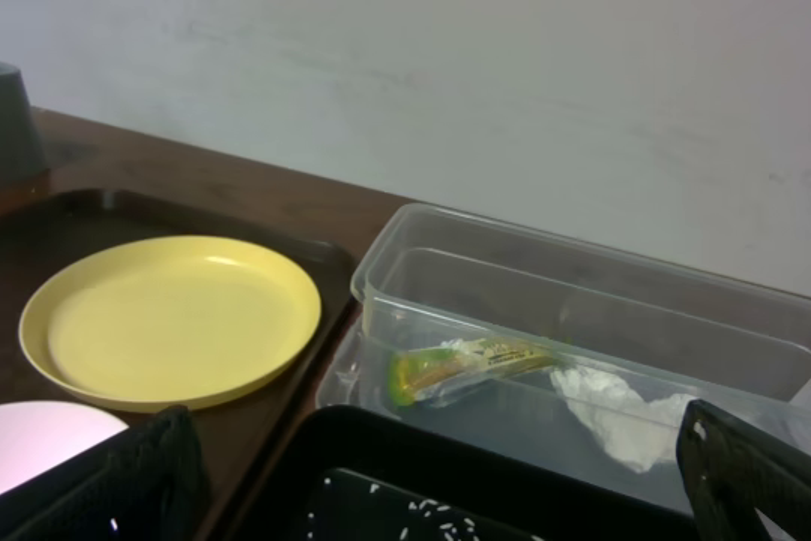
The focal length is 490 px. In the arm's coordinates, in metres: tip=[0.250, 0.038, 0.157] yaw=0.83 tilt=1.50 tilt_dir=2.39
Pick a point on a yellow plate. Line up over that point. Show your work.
Yellow plate: at (170, 322)
Going straight down, the gripper lands: below the picture
Gap right in the picture ≈ -0.164 m
Gap up in the picture ≈ 0.215 m
Picture right, in the arm's axes = (cos(yaw), sin(yaw)) = (cos(0.83), sin(0.83)) = (0.675, 0.738)
Picture up, in the arm's axes = (-sin(yaw), cos(yaw)) = (-0.738, 0.675)
Move = gap right · picture right + gap up · picture up = -0.164 · (0.675, 0.738) + 0.215 · (-0.738, 0.675) = (-0.269, 0.024) m
Target = tip + move = (0.250, 0.038) + (-0.269, 0.024) = (-0.019, 0.062) m
Distance to move = √((-0.269)² + 0.024²) = 0.270 m
Lined up before the move (within 0.02 m)? 0.270 ≥ 0.02, so no
